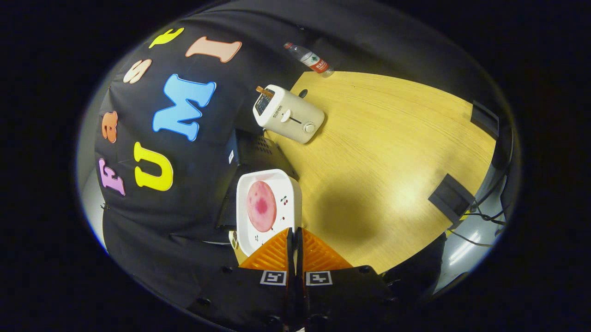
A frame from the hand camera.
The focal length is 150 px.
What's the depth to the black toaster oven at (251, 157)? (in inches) 14.3
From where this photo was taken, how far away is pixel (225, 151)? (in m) 0.476
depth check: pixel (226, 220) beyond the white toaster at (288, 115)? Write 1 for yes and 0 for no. 1
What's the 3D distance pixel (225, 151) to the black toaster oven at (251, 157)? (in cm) 18.5
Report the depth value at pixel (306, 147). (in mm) 476
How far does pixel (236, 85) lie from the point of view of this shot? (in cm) 56.7
